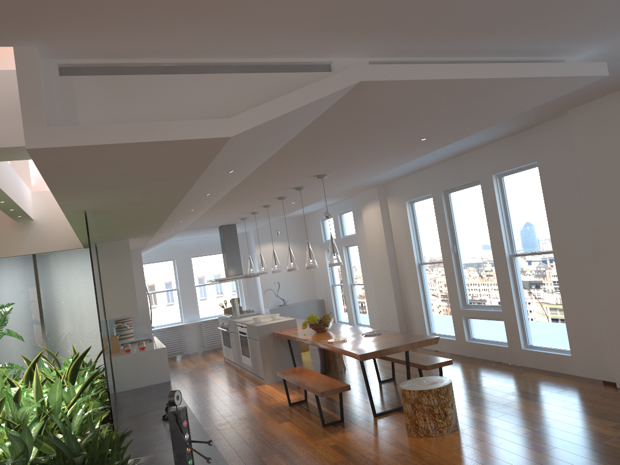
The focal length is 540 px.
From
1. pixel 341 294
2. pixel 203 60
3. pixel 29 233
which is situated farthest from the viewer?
pixel 341 294

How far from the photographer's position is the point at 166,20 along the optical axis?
2.24 metres

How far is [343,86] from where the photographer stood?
2.79m

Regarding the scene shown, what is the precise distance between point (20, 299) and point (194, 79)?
568cm

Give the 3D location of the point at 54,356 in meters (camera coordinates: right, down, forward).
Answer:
(-3.17, 1.54, 6.65)

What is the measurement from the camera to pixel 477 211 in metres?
7.01

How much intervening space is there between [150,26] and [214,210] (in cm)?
525

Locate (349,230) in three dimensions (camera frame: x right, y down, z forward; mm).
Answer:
(790, -30, 10698)

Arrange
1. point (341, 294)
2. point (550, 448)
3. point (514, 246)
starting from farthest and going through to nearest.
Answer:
point (341, 294)
point (514, 246)
point (550, 448)

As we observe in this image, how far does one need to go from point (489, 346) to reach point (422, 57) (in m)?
4.90

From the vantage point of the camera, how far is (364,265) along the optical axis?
10.1 m

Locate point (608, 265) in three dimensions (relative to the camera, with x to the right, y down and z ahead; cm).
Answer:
(281, 31, 504)

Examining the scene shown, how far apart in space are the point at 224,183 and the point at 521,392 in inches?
142

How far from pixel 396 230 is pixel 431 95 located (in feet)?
18.4

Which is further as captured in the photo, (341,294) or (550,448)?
(341,294)

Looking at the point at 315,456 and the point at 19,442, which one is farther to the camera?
the point at 315,456

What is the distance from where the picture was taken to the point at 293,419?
5694 millimetres

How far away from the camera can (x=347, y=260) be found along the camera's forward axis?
35.8 feet

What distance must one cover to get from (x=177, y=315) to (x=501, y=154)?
8.25 m

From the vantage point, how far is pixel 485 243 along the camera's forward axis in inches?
273

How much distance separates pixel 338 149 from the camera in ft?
14.9

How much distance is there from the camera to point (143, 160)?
2766mm

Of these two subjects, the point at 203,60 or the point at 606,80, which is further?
the point at 606,80
